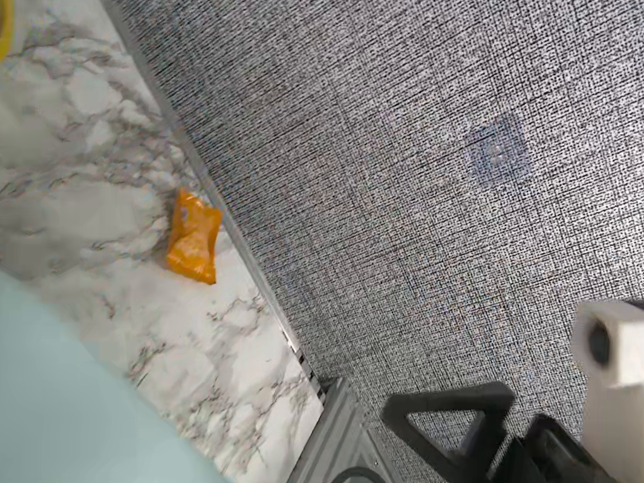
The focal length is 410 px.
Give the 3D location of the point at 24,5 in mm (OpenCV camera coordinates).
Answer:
(-255, -191, 411)

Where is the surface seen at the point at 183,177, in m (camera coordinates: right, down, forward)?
(-0.155, -0.068, 0.504)

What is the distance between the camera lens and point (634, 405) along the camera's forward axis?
0.139 m

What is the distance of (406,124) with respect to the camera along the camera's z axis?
1.608 ft

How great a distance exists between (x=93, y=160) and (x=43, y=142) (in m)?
0.040

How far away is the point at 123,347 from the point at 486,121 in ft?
1.401

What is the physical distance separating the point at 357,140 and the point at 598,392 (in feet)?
1.349

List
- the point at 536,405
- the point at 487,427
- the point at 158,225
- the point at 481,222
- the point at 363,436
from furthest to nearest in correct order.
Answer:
the point at 363,436
the point at 536,405
the point at 481,222
the point at 158,225
the point at 487,427

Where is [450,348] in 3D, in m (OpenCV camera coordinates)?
(0.190, 0.148, 0.567)

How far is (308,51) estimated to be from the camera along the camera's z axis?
50.9cm

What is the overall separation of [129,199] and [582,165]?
48.2 cm

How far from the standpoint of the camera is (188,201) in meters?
0.477

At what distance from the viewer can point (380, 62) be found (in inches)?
18.89

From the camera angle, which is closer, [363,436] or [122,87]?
[122,87]

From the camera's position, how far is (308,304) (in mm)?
628

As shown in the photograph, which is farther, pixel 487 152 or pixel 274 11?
pixel 274 11

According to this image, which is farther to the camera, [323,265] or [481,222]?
[323,265]

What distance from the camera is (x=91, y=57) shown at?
45.3 cm

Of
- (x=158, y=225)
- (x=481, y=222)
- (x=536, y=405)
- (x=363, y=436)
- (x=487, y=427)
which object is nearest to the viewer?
(x=487, y=427)

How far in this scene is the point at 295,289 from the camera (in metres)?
0.627

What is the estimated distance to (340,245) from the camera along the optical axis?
0.577m

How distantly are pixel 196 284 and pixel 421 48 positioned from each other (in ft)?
1.152

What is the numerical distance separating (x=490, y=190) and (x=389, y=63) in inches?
7.26
